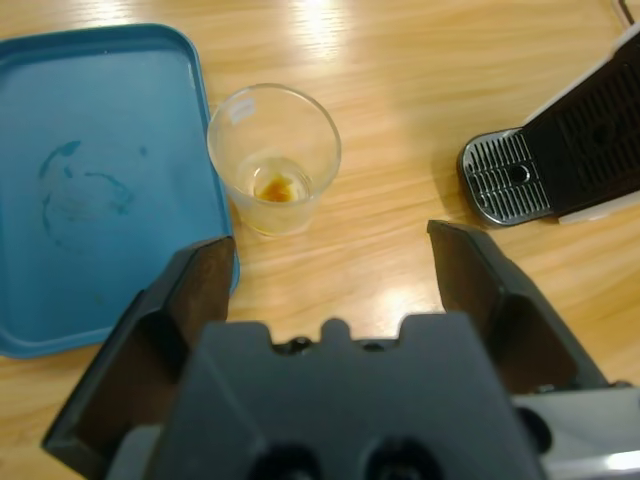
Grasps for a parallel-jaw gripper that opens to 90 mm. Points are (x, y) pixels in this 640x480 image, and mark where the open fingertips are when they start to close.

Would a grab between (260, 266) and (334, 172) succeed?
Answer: No

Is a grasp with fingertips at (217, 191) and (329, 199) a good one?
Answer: Yes

